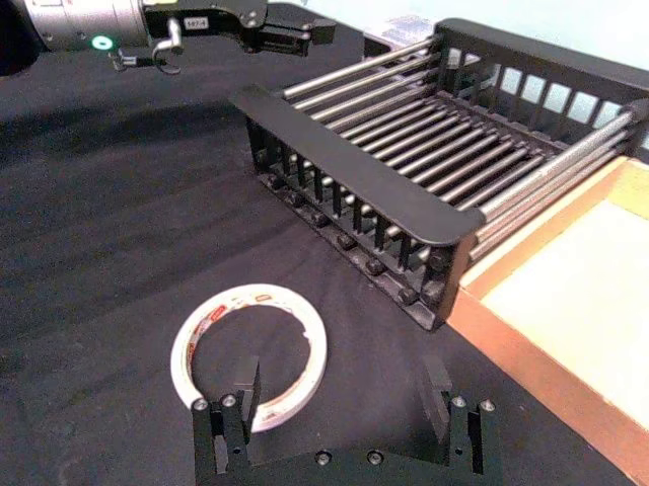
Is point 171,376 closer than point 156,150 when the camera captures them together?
Yes

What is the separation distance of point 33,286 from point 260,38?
0.843 feet

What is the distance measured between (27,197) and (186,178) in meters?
0.145

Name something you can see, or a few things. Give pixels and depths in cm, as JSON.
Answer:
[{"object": "white tape", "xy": [248, 348], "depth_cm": 24.7}]

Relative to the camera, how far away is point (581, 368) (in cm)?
22.8

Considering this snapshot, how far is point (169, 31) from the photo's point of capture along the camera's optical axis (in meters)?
0.314

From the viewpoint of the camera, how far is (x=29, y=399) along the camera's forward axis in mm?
228

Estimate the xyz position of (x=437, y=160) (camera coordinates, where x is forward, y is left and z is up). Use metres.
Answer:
(0.369, -0.102, 0.082)

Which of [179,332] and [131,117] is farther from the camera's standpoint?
[131,117]

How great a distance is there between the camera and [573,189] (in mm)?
286

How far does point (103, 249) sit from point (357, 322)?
8.24 inches

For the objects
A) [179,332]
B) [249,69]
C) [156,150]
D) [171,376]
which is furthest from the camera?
[249,69]

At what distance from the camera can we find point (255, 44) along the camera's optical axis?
12.87 inches

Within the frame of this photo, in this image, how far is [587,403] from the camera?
188 millimetres

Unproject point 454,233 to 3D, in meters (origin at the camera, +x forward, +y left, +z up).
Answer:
(0.187, -0.060, 0.007)

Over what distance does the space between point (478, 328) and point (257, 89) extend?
0.770ft

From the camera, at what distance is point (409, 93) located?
0.423m

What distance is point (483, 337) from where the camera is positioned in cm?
23.1
